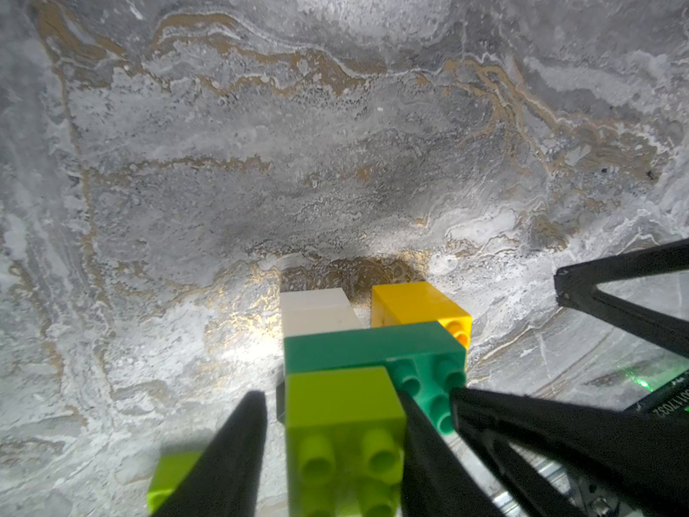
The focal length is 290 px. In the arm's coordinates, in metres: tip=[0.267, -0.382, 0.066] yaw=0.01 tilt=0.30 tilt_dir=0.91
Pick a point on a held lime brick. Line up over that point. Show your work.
Held lime brick: at (340, 398)
Spot straight below the gripper: (328, 410)
Offset right in the picture: about 0.000 m
Offset up in the picture: about 0.018 m
Picture right, in the arm's axes = (cos(yaw), sin(yaw)) = (cos(0.01), sin(0.01)) = (1.000, 0.010)
Picture up, in the arm's axes = (-sin(yaw), cos(yaw)) = (-0.010, 1.000)
Move = offset right * picture right + offset up * picture up = 0.000 * (1.000, 0.010) + 0.018 * (-0.010, 1.000) = (0.000, 0.018) m
New position = tip + move = (0.267, -0.382) + (0.000, 0.018) = (0.267, -0.364) m
Length of the move = sqrt(0.000^2 + 0.018^2) = 0.018 m
Already lined up (within 0.02 m)? 0.018 < 0.02, so yes
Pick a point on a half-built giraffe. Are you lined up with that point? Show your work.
Half-built giraffe: at (364, 349)
Spot straight below the gripper: (328, 410)
Offset right in the picture: about 0.012 m
Offset up in the picture: about 0.020 m
Picture right, in the arm's axes = (cos(yaw), sin(yaw)) = (cos(0.01), sin(0.01)) = (1.000, 0.010)
Picture up, in the arm's axes = (-sin(yaw), cos(yaw)) = (-0.010, 1.000)
Move = offset right * picture right + offset up * picture up = 0.012 * (1.000, 0.010) + 0.020 * (-0.010, 1.000) = (0.012, 0.020) m
New position = tip + move = (0.267, -0.382) + (0.012, 0.020) = (0.279, -0.362) m
Length of the move = sqrt(0.012^2 + 0.020^2) = 0.023 m
Lined up (within 0.02 m)? 0.023 >= 0.02, so no
